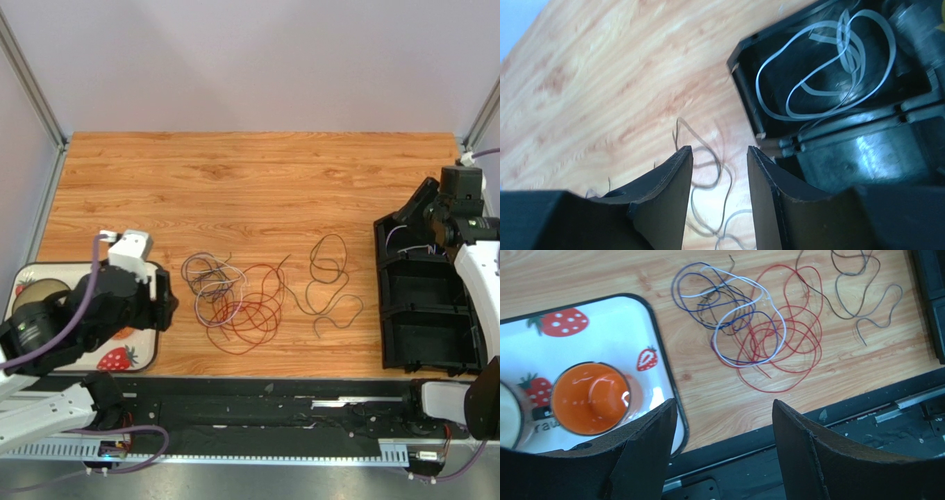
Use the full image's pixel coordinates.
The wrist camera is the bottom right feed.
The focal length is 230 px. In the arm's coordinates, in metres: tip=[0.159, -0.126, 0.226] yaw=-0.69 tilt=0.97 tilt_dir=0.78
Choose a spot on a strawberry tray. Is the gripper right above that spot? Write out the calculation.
Strawberry tray: pixel (604, 328)
Going straight down, the gripper lands at: (705, 400)
Gap right in the image ~ -0.160 m
Gap up in the image ~ 0.110 m
Image right, in the arm's axes = (cos(yaw), sin(yaw)) = (cos(-0.69), sin(-0.69)) = (0.771, -0.637)
Image up, in the arm's axes = (-sin(yaw), cos(yaw)) = (0.637, 0.771)
Move = gap right * image right + gap up * image up = -0.160 * (0.771, -0.637) + 0.110 * (0.637, 0.771) = (-0.053, 0.187) m
Target = tip + move = (0.159, -0.126) + (-0.053, 0.187) = (0.106, 0.061) m
Length of the move = sqrt((-0.053)**2 + 0.187**2) = 0.194 m
Lined up (within 0.02 m)? 0.194 >= 0.02, so no
